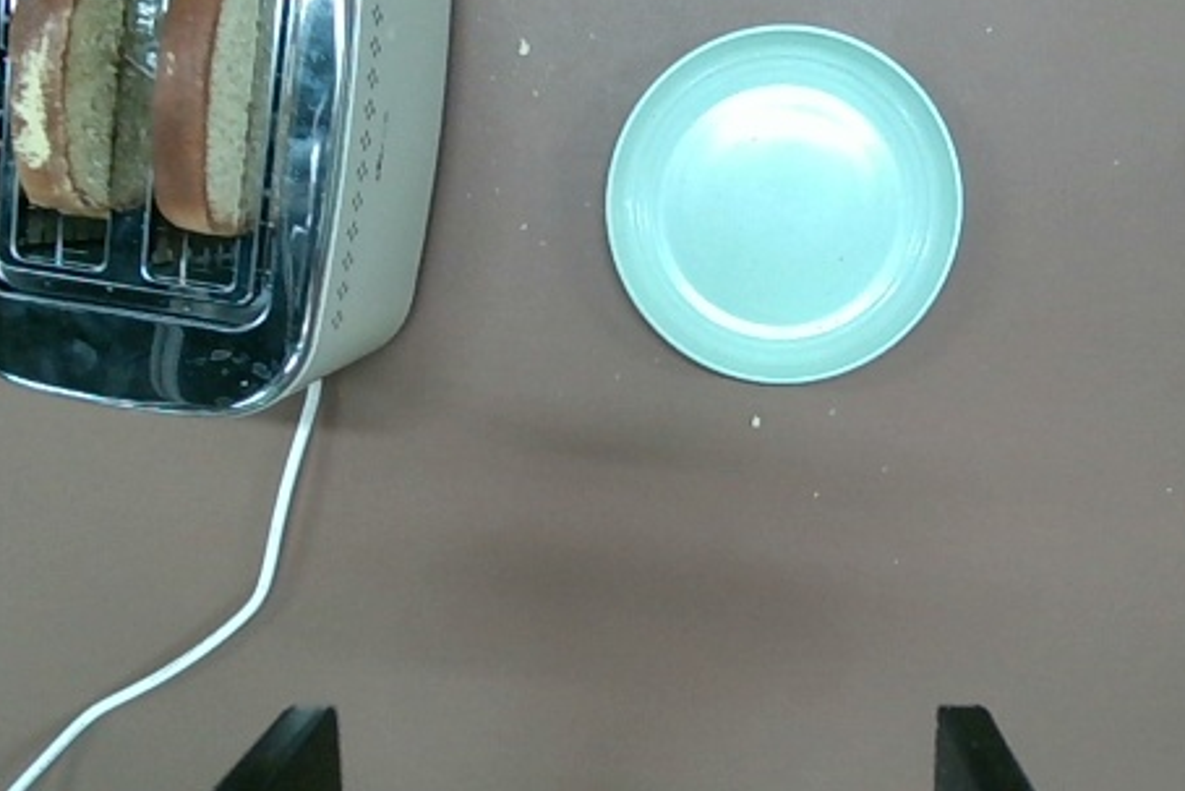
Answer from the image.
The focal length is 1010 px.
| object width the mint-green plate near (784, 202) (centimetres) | 20 |
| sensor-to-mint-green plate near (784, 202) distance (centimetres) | 58 |
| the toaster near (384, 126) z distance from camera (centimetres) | 46 |
